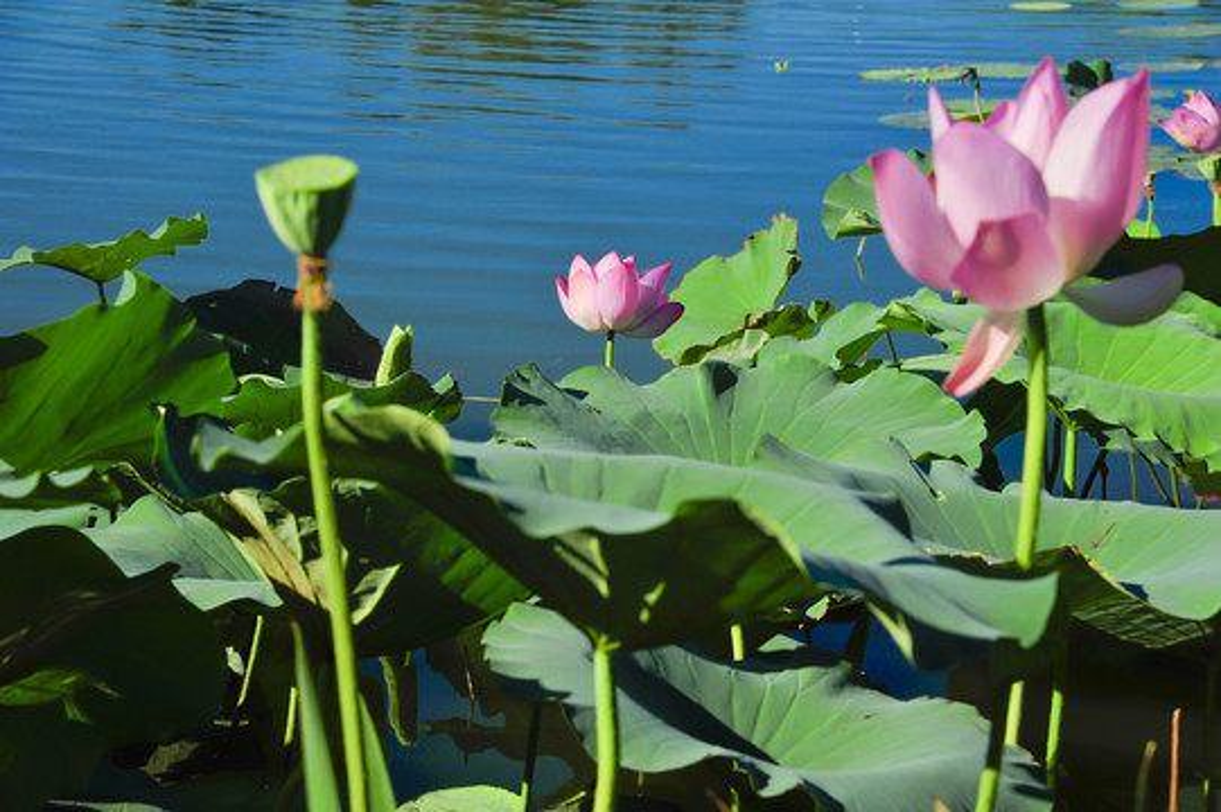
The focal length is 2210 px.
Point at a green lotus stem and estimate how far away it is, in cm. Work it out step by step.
Location: (1034, 438)
Endpoints: (1025, 571), (1041, 305)
Size in pixels = √((1041 - 1025)² + (571 - 305)²) = 266 px
Real size ≈ 18.1 cm
Depth = focal length × real size / size in pixels = 2210 × 18.1 / 266 = 150.4 cm
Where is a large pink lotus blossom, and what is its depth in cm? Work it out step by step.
Location: (1028, 208)
Endpoints: (933, 285), (1145, 109)
Size in pixels = √((1145 - 933)² + (285 - 109)²) = 276 px
Real size ≈ 18.8 cm
Depth = focal length × real size / size in pixels = 2210 × 18.8 / 276 = 150.5 cm
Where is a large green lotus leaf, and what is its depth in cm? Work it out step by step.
Location: (572, 540)
Endpoints: (206, 422), (802, 594)
Size in pixels = √((802 - 206)² + (594 - 422)²) = 620 px
Real size ≈ 44.6 cm
Depth = focal length × real size / size in pixels = 2210 × 44.6 / 620 = 159.0 cm
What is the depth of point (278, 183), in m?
1.31
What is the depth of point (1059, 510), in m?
2.23
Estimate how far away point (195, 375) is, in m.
2.25
